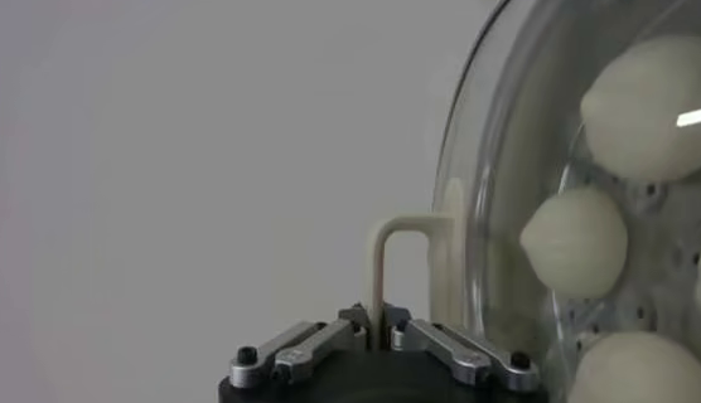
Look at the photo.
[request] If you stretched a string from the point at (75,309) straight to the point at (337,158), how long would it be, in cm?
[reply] 40.0cm
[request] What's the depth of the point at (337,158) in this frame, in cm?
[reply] 54.6cm from the camera.
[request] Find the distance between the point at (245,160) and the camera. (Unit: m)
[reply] The depth is 0.545m.
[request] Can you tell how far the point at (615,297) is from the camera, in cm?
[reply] Maybe 25.6cm.
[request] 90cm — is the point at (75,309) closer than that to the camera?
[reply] yep
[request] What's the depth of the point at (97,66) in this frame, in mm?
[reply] It's 539mm away.
